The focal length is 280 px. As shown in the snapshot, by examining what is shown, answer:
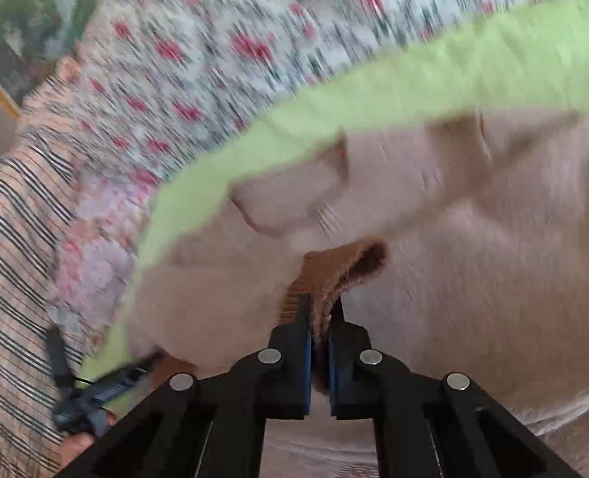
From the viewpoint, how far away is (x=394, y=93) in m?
0.215

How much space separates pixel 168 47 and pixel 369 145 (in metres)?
0.283

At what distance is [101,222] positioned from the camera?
51.0 cm

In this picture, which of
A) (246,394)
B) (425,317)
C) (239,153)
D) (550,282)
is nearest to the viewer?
(246,394)

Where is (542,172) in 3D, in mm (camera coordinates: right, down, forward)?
(127, -33, 101)

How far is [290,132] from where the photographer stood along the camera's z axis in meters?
0.294

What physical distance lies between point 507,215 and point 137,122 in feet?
1.691

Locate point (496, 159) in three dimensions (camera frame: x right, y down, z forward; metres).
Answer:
(0.114, -0.045, 0.127)

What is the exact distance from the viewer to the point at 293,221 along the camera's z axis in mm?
247

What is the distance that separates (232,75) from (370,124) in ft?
0.642

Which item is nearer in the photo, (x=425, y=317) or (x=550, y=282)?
(x=550, y=282)

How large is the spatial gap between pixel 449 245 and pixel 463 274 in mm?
20

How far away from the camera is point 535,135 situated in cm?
10.6

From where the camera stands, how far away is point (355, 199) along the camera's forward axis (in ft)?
0.682

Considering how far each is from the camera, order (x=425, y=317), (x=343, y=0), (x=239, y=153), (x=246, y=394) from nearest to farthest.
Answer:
(x=246, y=394) → (x=425, y=317) → (x=343, y=0) → (x=239, y=153)

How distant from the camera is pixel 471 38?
0.521 ft

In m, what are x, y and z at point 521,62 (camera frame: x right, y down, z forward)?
(0.174, -0.138, 0.133)

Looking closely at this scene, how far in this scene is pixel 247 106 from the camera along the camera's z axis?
34.6cm

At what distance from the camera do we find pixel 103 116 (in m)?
0.408

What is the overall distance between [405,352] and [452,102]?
0.185m

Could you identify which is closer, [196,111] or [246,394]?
[246,394]

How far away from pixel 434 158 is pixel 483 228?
6.6 centimetres
